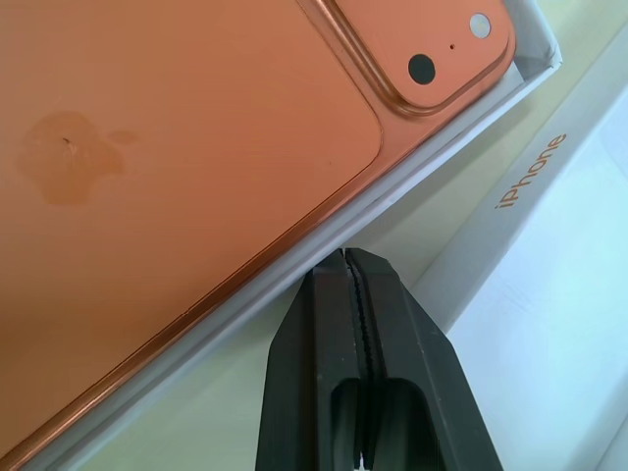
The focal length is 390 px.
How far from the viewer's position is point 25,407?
73 millimetres

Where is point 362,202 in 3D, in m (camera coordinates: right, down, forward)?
(0.012, -0.007, 0.087)

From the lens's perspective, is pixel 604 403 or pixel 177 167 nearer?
pixel 177 167

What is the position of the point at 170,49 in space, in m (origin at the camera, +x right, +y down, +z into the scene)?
(-0.028, -0.037, 0.077)

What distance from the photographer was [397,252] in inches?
4.21

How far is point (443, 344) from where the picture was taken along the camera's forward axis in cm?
6.6

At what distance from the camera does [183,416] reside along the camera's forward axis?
3.64 inches

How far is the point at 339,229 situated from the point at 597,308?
0.086 meters

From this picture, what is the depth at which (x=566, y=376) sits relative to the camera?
111 mm

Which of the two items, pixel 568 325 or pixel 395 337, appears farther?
pixel 568 325

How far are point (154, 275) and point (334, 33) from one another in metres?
0.064

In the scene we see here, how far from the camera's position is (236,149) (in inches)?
3.15

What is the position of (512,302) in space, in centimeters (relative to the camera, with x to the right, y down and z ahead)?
(5.3, 1.8, 10.1)

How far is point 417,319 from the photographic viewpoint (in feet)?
0.226

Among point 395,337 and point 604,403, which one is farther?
point 604,403

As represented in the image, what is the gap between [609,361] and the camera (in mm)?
116

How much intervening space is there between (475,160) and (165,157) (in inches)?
3.40

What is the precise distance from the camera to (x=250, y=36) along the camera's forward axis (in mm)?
80

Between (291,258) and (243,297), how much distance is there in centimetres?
1.3

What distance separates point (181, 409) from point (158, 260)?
0.131ft

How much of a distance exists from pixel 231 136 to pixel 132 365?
5.0cm
